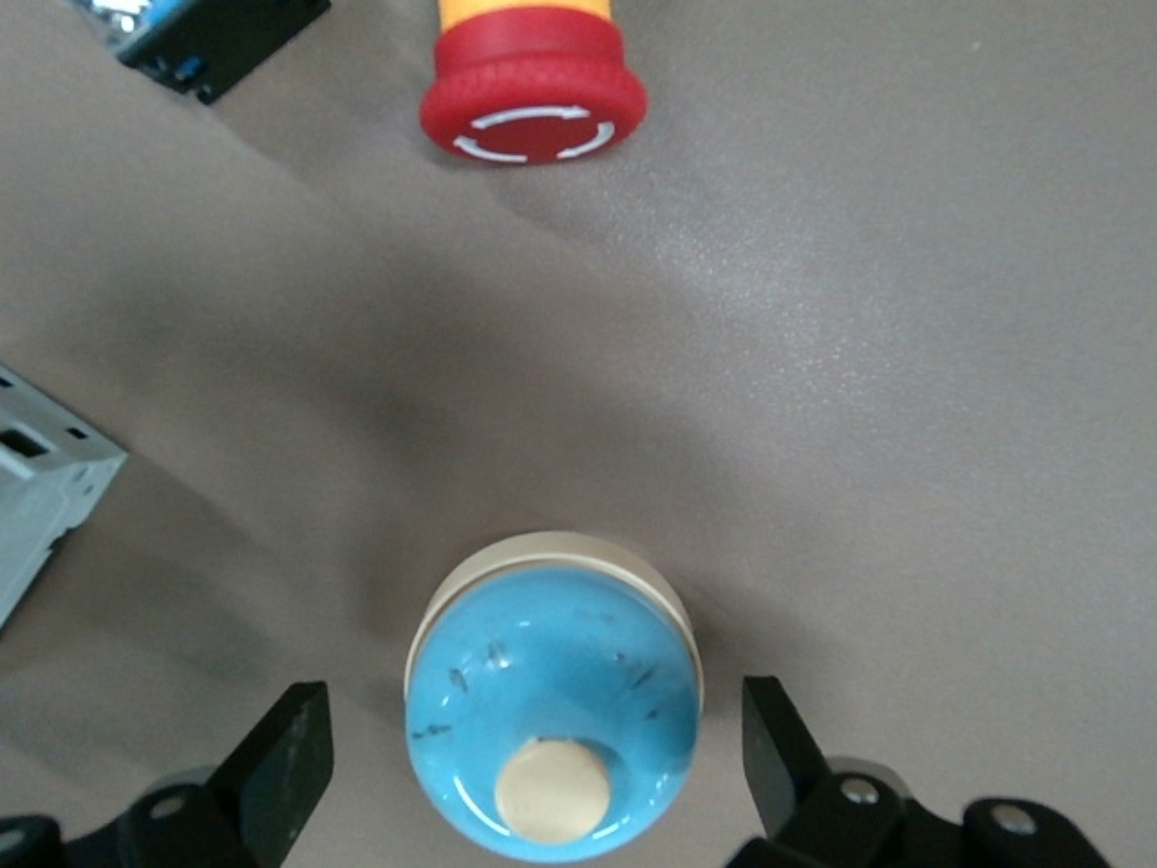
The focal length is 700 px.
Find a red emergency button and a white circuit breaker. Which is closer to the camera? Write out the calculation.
Red emergency button: at (536, 85), depth ~ 10.4 cm
White circuit breaker: at (58, 462), depth ~ 12.9 cm
Compare the depths: 10.4 < 12.9
Closer: red emergency button
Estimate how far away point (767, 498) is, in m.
0.151
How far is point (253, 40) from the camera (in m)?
0.126
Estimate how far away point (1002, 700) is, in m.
0.160
